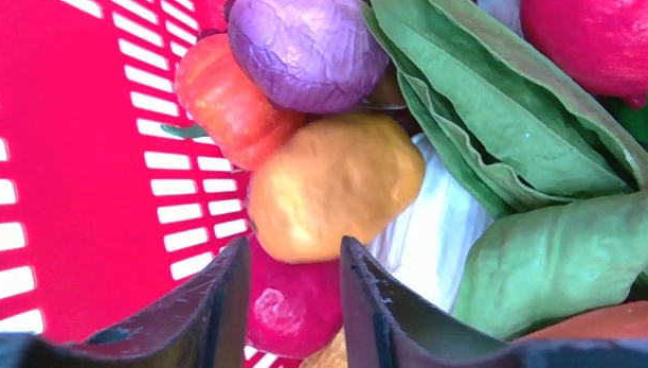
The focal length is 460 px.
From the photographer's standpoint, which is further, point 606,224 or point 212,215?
point 212,215

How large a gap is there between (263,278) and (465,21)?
0.148 metres

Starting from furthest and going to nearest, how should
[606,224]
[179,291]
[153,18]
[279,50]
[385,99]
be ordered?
[153,18] → [385,99] → [279,50] → [606,224] → [179,291]

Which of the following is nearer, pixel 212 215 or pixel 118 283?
pixel 118 283

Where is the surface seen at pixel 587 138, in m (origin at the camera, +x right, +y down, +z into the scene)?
(0.107, -0.019, 0.189)

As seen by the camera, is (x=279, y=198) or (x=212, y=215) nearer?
(x=279, y=198)

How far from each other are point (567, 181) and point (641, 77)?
1.90 inches

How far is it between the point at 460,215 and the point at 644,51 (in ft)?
0.333

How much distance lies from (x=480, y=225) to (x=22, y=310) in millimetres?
195

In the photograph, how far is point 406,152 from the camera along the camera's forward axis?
207 millimetres

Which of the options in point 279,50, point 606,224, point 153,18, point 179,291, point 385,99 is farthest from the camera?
point 153,18

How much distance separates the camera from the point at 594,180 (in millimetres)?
180

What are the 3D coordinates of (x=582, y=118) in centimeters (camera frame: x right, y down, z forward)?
(10.1, -2.6, 18.2)

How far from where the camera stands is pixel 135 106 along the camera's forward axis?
0.768 ft

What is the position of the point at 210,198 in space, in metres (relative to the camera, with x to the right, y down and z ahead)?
(-0.070, 0.009, 0.280)

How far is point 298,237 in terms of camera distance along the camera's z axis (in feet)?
0.623

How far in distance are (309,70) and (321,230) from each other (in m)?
0.066

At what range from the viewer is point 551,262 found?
0.555 feet

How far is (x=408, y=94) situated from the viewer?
19.7cm

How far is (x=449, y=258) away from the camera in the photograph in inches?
9.02

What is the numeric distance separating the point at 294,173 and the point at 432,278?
0.091 metres

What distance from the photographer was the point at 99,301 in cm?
18.1

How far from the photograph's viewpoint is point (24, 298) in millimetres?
152
